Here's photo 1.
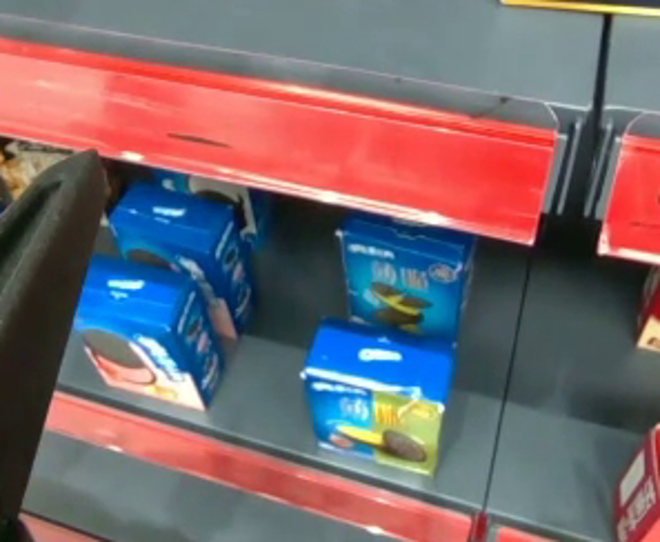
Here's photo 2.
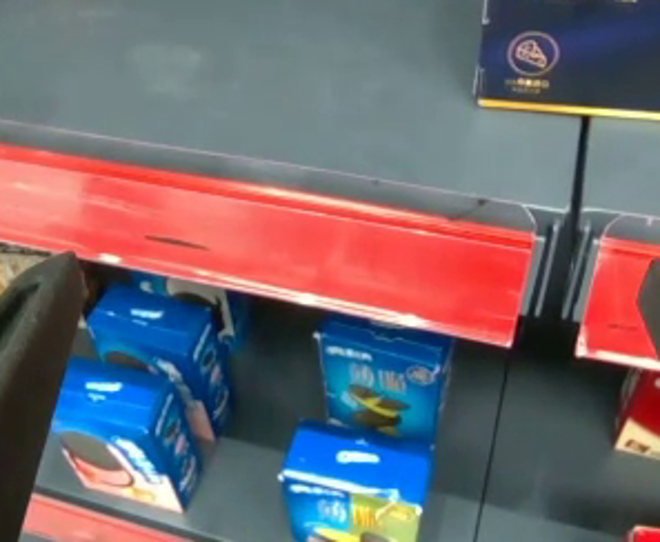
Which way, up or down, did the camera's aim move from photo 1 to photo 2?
up
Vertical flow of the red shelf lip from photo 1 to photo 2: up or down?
down
